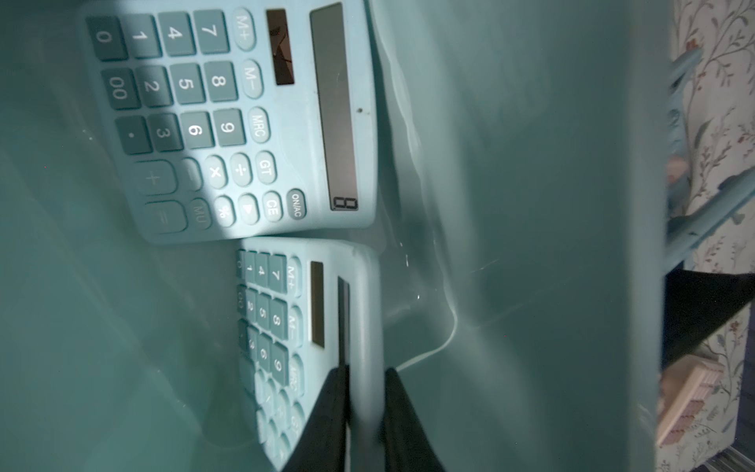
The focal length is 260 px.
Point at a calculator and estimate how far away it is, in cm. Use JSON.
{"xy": [234, 89], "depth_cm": 13.9}
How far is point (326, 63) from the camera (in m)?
0.143
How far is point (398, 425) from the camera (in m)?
0.066
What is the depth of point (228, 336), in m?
0.185
